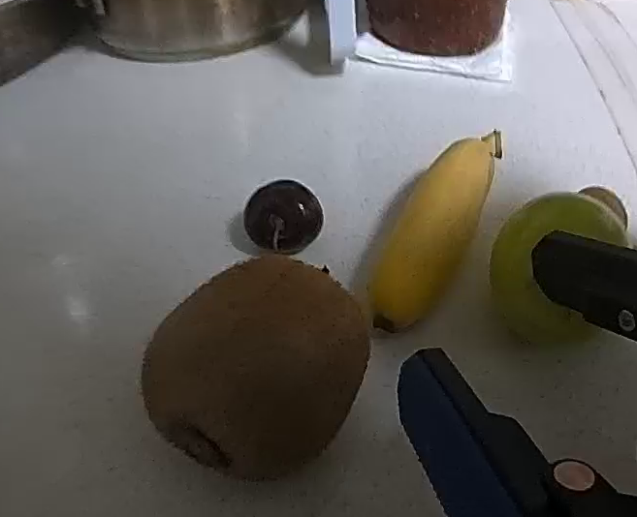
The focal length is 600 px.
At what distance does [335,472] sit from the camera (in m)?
0.164

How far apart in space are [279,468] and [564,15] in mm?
370

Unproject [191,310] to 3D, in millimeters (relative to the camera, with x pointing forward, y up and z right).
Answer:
(146, -13, -31)

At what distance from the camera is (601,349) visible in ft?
0.622

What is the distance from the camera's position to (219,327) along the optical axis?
0.140 m

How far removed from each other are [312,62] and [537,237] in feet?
0.670

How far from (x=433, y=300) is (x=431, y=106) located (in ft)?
0.448

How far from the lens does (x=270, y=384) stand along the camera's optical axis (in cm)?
13.5

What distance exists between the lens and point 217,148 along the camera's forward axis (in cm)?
27.3

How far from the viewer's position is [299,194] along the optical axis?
0.703 ft

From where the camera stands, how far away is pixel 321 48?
0.343 meters

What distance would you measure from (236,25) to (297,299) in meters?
0.233

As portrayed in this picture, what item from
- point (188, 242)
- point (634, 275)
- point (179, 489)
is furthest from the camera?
point (188, 242)

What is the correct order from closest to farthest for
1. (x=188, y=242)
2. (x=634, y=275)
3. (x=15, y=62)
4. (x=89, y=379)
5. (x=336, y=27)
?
1. (x=634, y=275)
2. (x=89, y=379)
3. (x=188, y=242)
4. (x=336, y=27)
5. (x=15, y=62)

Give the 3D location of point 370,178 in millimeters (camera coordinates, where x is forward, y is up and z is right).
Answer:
(254, 34, 23)

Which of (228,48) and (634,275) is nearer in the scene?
(634,275)

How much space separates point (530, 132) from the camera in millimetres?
278

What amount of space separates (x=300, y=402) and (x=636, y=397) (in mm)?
118

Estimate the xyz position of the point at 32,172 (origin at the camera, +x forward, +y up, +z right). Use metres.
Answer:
(0.265, 0.041, -0.139)

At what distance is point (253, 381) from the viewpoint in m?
0.134

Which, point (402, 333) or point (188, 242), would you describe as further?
point (188, 242)

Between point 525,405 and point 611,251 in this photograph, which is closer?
point 611,251
